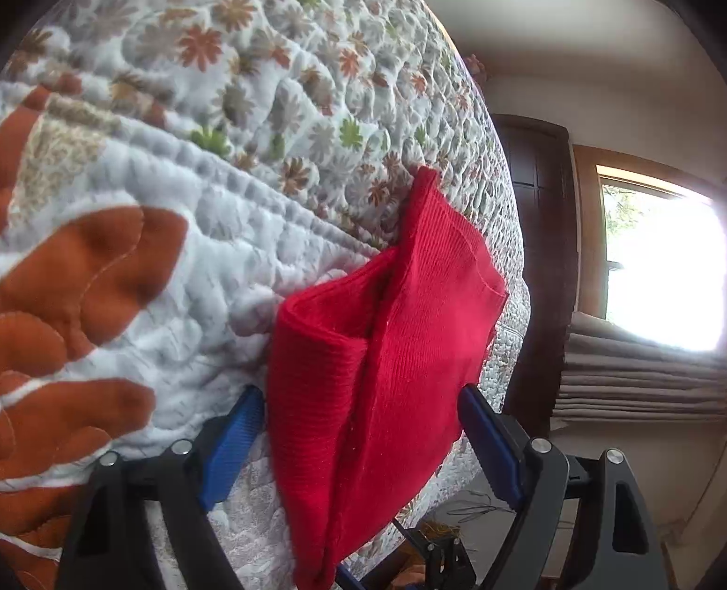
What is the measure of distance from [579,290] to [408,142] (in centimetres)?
152.6

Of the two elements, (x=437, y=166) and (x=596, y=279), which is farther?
(x=596, y=279)

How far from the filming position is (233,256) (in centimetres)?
8.1

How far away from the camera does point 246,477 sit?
0.350 feet

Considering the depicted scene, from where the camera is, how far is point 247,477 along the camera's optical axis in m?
0.107

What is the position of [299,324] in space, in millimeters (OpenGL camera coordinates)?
(-22, -10, -97)

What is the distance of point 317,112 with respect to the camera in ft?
0.279

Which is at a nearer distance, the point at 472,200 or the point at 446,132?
the point at 446,132

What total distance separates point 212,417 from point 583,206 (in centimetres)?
174.5

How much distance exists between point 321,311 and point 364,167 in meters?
0.066

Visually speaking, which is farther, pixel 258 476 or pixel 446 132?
pixel 446 132

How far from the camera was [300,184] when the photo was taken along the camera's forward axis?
96mm

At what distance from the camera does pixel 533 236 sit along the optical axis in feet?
4.038

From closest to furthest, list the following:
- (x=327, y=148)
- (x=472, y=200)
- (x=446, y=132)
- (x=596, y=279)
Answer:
(x=327, y=148) < (x=446, y=132) < (x=472, y=200) < (x=596, y=279)

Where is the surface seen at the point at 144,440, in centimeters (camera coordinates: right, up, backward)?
(-7.3, -4.7, -6.5)

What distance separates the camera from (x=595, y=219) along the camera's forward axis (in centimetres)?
114.5

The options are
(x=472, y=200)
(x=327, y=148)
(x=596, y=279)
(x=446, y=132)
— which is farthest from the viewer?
(x=596, y=279)

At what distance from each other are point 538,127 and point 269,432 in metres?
1.817

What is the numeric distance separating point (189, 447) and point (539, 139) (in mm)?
1796

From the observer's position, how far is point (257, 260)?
0.299ft

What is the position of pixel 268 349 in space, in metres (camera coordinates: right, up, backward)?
(-0.038, -0.022, -0.108)

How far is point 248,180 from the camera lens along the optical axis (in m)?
0.077

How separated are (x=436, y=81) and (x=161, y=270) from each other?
0.174 meters
